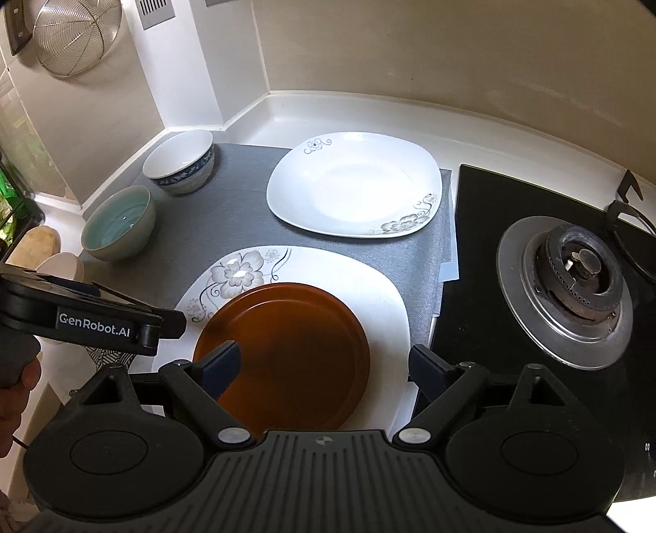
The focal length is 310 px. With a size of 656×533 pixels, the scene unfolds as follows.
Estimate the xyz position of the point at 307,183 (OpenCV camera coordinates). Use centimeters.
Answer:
(-2.8, -12.9, 40.0)

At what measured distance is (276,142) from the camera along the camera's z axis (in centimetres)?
48.8

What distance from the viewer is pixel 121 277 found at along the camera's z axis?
346 millimetres

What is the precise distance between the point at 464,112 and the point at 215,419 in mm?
526

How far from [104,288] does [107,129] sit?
26.7 centimetres

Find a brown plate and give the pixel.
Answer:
(286, 349)

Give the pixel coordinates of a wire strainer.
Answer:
(78,37)

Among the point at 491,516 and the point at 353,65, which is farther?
the point at 353,65

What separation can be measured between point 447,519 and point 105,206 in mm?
508

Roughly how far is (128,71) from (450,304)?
23.31 inches

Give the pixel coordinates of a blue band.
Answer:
[186, 173]

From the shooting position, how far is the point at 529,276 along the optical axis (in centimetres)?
28.0

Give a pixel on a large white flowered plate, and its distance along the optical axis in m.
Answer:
[328,270], 0.274 m

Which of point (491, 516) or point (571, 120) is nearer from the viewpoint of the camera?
point (491, 516)

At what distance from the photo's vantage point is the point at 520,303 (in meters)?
0.269

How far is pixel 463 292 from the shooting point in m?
0.288

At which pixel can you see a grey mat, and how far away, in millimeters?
(213,221), 381 millimeters

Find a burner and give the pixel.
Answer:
[574, 270]

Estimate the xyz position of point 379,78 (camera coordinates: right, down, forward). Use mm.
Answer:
(86, -335, 433)

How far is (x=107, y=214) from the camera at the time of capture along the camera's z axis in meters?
0.372

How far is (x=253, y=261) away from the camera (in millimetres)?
290

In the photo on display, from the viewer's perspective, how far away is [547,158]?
38.6 centimetres
